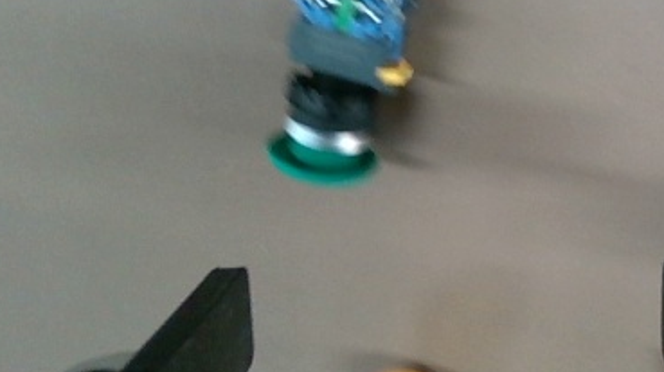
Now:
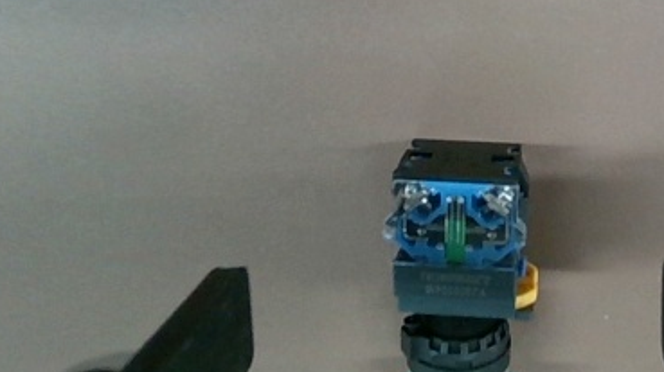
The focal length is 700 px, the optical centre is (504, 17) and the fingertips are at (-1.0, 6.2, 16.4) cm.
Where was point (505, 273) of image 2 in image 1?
[381, 51]
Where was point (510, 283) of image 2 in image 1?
[383, 60]
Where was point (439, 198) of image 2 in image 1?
out of view
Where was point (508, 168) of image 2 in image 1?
out of view
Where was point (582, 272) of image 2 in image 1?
[450, 85]
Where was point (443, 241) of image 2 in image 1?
[336, 12]
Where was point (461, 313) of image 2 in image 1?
[339, 75]
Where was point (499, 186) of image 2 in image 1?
out of view
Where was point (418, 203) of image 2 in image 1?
out of view
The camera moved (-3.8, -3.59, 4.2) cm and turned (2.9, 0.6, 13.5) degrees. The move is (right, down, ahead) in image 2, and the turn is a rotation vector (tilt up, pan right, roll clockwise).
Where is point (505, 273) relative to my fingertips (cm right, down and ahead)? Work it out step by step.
In image 1: (381, 51)
Lens distortion: small
Corrected for the turn = (381, 51) rotated by (-2.9, -0.6, -13.5) degrees = (388, 115)
Parallax in y = 115 - 273 = -158 px
Pixels from centre = 115 - 17 = 98 px
Depth = (focal length * move down - pixels from centre * move ahead) / parallax = (700 * (-3.59) - 98 * 4.2) / (-158) = (-2513 - 411.6) / (-158) = -2924.6 / (-158) = 18.5 cm
Right of the camera = (x - centre x) * depth / focal length = (505 - 504) * 18.5 / 700 = 0.0 cm
Down from the camera = (y - centre y) * depth / focal length = (273 - 17) * 18.5 / 700 = 6.8 cm
Offset = (right, down, depth) - fingertips = (0.0, 6.8, 18.5) - (-1.0, 6.2, 16.4) = (1.0, 0.6, 2.1) cm
Would the fingertips close on that exact spot? no
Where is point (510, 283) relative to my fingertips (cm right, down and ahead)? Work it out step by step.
In image 1: (383, 60)
Lens distortion: small
Corrected for the turn = (383, 60) rotated by (-2.9, -0.6, -13.5) degrees = (392, 124)
Parallax in y = 124 - 283 = -159 px
Pixels from centre = 124 - 17 = 107 px
Depth = (focal length * move down - pixels from centre * move ahead) / parallax = (700 * (-3.59) - 107 * 4.2) / (-159) = (-2513 - 449.4) / (-159) = -2962.4 / (-159) = 18.6 cm
Right of the camera = (x - centre x) * depth / focal length = (510 - 504) * 18.6 / 700 = 0.2 cm
Down from the camera = (y - centre y) * depth / focal length = (283 - 17) * 18.6 / 700 = 7.1 cm
Offset = (right, down, depth) - fingertips = (0.2, 7.1, 18.6) - (-1.0, 6.2, 16.4) = (1.2, 0.9, 2.2) cm
Would the fingertips close on that exact spot? no
